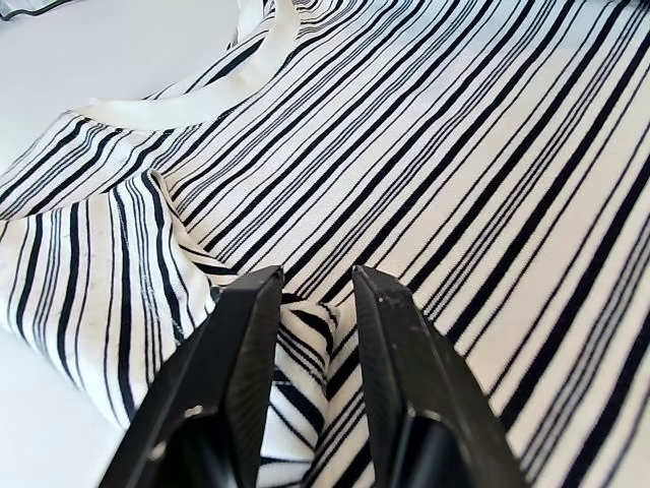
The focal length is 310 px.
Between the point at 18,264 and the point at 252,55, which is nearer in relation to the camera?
the point at 18,264

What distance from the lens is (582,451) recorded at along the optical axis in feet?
0.246

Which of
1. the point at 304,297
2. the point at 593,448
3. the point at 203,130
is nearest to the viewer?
the point at 593,448

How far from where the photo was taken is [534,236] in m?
0.108

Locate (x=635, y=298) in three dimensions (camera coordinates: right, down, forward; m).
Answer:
(0.092, 0.011, 0.092)

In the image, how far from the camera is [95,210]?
144mm

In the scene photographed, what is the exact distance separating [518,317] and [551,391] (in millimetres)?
22

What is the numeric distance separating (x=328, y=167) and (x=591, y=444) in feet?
0.426

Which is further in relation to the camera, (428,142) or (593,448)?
(428,142)

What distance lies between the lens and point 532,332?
92 mm

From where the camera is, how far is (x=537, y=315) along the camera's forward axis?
0.310ft

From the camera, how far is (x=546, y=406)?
8.2 centimetres

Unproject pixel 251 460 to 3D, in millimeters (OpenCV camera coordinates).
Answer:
(-16, 42, 65)

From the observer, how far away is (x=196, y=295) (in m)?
0.113

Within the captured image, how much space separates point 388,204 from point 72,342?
128 mm

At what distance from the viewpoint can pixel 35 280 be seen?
0.126 m

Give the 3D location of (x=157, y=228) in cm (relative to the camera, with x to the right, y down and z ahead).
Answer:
(-7.3, -1.4, 13.2)

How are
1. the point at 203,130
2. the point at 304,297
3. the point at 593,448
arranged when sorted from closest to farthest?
1. the point at 593,448
2. the point at 304,297
3. the point at 203,130

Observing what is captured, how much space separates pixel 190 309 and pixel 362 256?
66mm

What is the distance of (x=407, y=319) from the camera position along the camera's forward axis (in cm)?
6.8

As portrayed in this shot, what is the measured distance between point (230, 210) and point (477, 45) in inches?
6.27

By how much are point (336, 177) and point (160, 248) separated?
8.0 centimetres

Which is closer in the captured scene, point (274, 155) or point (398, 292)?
point (398, 292)
